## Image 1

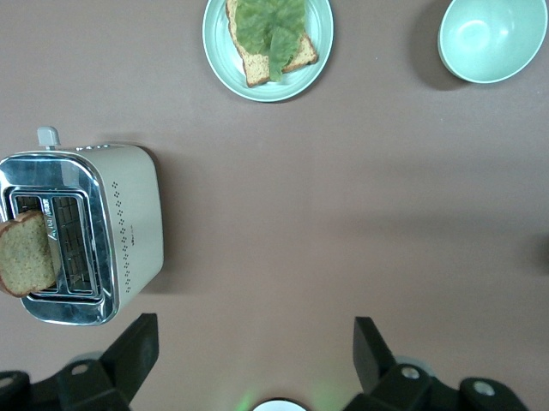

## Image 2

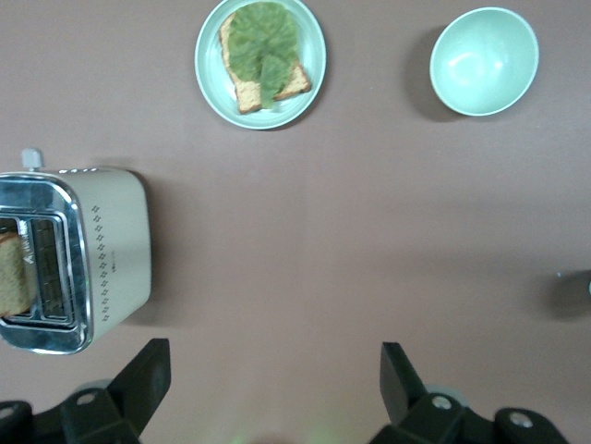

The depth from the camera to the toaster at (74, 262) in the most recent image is 0.463 meters.
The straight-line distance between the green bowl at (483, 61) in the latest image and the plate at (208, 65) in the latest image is 0.408 meters.
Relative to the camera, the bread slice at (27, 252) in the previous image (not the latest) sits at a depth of 0.435 meters.
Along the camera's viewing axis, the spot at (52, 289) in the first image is 0.471 meters out.
